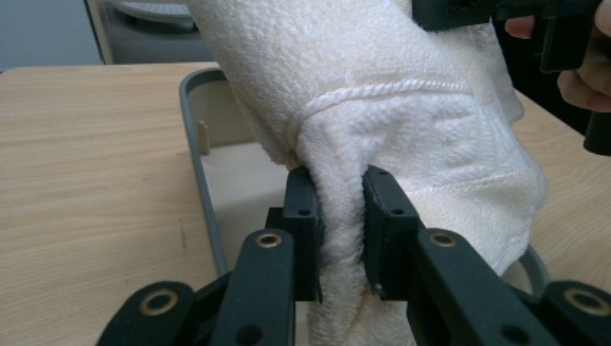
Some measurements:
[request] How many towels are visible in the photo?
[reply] There is one towel visible.
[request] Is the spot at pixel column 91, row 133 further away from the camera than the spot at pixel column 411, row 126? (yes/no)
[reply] yes
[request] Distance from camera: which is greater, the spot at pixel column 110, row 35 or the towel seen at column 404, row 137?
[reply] spot at pixel column 110, row 35
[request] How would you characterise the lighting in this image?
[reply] Soft and fairly even.
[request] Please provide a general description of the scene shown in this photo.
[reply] A black gripper is pinching a white, textured towel above a light-coloured container with a grey rim. The container rests on a pale wood-grain surface. Part of a person's hand is visible near another black device at the upper right.
